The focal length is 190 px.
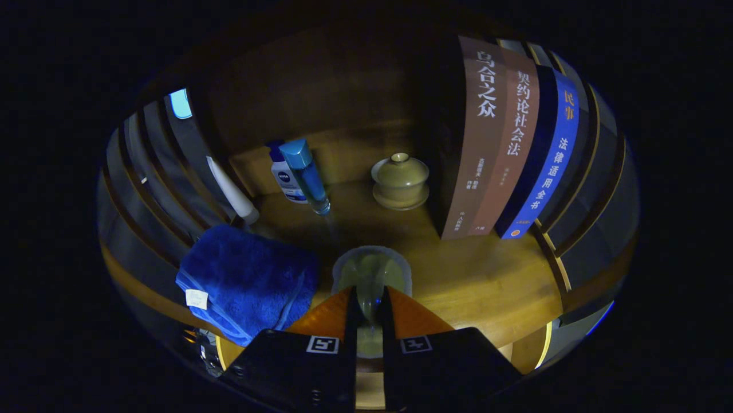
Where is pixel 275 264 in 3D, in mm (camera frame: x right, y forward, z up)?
(-99, 172, -60)

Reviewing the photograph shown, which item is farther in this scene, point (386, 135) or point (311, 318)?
point (386, 135)

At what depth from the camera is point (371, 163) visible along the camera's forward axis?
314 mm

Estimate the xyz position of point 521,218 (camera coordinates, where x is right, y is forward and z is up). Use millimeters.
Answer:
(186, 175, -6)

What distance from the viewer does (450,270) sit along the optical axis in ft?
0.65

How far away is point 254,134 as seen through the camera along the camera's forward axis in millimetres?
251

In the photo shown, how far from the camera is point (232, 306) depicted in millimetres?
130

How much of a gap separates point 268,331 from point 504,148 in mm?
217

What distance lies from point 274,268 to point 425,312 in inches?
5.94

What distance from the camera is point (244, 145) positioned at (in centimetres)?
26.5

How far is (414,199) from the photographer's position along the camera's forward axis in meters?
0.25

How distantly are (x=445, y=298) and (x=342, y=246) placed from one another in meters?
0.15

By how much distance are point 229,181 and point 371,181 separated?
0.25 meters

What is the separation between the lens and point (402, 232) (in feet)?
0.82

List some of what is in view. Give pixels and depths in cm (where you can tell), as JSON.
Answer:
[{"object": "dark blue cap", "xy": [276, 154]}, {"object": "saucer", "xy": [401, 205], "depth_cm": 25.9}]

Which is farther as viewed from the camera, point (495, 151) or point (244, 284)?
point (244, 284)

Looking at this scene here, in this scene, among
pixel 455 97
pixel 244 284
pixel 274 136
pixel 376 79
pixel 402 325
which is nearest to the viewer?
pixel 402 325

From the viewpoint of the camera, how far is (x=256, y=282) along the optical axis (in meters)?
0.15
